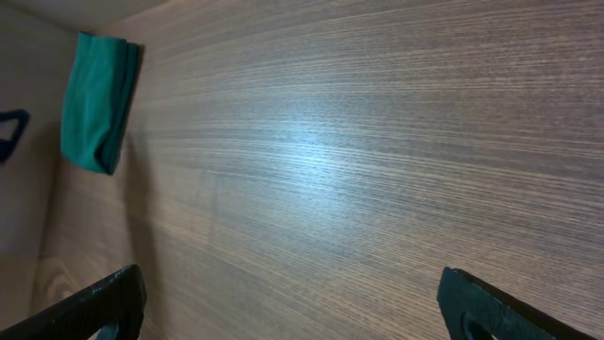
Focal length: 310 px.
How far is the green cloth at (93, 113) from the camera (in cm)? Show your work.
Physical span: about 25.1 cm
Edges: (82, 166), (111, 36)
Span in the image = sqrt((111 - 82)^2 + (166 - 36)^2) = 133 px
Depth = focal length * physical span / span in the image = 310 * 25.1 / 133 = 58.5 cm
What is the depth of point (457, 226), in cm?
22.9
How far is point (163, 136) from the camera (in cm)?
48.7
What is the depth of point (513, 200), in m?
0.211
